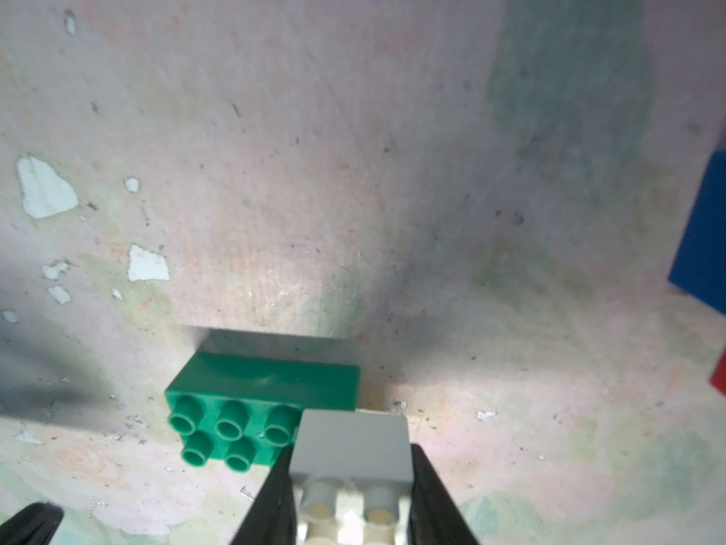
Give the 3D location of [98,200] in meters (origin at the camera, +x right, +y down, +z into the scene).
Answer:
(-0.084, -0.021, 0.091)

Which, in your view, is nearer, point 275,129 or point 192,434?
point 275,129

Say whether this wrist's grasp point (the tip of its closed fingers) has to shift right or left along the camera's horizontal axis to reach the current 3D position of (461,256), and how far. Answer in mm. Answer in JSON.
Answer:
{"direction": "right", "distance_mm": 34}

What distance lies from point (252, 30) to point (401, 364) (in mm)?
99

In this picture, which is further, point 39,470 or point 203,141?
point 39,470

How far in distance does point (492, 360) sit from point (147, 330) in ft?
0.415

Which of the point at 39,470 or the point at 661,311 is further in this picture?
the point at 39,470

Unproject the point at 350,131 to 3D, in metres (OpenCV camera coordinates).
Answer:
(-0.004, -0.033, 0.079)

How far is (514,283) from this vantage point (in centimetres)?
9.3

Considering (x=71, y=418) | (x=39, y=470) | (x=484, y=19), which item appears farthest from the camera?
(x=39, y=470)

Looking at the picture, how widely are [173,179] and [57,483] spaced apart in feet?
0.664

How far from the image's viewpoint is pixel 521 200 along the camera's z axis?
0.273 ft

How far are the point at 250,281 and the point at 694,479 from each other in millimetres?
175

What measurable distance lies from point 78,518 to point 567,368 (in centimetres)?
28.5

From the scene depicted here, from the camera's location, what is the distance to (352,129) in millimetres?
79

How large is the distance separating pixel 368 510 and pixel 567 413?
0.082 meters

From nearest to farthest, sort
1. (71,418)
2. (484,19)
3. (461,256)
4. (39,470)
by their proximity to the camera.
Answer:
(484,19) → (461,256) → (71,418) → (39,470)

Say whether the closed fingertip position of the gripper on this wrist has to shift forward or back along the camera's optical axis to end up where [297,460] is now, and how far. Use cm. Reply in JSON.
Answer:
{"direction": "back", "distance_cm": 1.8}

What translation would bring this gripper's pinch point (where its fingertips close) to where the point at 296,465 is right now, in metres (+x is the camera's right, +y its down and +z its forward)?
(-0.011, -0.007, -0.019)

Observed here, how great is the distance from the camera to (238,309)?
0.341 feet

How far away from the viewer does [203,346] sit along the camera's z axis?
0.369 feet

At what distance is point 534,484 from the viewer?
0.423ft

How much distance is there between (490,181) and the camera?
8.2cm

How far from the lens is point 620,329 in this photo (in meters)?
0.097

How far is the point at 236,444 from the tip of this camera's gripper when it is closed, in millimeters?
37

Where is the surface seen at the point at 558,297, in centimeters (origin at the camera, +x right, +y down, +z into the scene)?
(5.7, 0.7, 9.4)

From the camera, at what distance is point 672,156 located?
0.077 m
